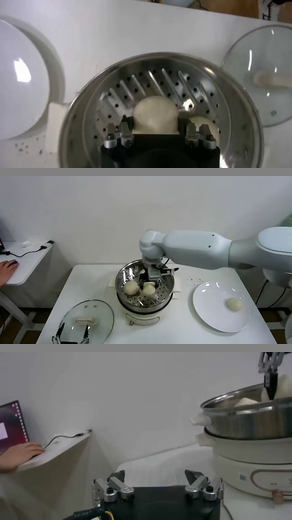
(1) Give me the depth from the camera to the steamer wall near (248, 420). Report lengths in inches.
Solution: 11.5 inches.
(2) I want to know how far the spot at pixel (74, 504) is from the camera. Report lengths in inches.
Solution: 36.0 inches.
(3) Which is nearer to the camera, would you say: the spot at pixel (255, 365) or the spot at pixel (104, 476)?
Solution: The spot at pixel (255, 365).
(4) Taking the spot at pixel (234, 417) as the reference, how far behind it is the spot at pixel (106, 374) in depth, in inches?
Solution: 15.4 inches.
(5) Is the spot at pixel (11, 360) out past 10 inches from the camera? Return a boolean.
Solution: True
